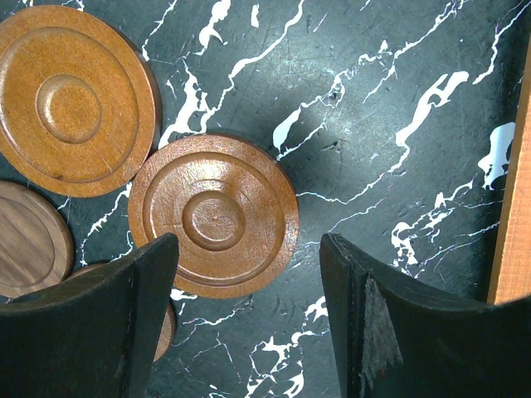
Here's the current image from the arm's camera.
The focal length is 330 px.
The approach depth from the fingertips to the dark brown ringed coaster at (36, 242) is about 4.2 centimeters.
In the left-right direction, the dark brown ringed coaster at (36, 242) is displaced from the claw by 15.1 centimeters left.
